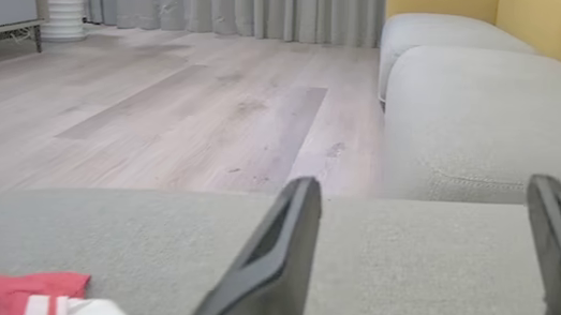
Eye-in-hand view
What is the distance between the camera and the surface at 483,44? About 1.69 metres.
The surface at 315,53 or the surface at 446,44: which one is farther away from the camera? The surface at 315,53.
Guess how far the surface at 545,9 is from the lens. About 1.81 metres.
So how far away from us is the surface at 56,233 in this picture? About 0.44 metres.
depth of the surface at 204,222 About 0.45 metres.
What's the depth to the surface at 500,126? About 0.75 metres.
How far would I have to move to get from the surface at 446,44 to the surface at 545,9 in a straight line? About 0.52 metres.
